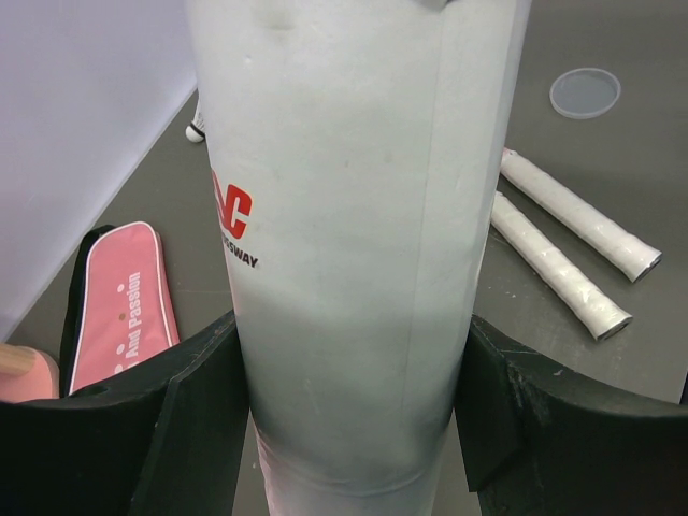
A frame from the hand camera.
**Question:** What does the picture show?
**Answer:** A black gripper is around a large white cylinder with red and black print, above a grey surface with a pinkish-red case, two thin white rolls, a clear round lid and part of a shuttlecock.

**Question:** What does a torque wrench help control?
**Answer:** How tightly a fastener is turned

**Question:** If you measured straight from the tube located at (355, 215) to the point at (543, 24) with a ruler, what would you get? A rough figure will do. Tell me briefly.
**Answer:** 57 cm

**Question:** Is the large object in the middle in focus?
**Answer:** Yes, reasonably sharp

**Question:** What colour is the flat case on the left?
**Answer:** It is pinkish red with a black side.

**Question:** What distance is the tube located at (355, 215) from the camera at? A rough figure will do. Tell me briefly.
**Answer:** Roughly 7 cm from the viewpoint.

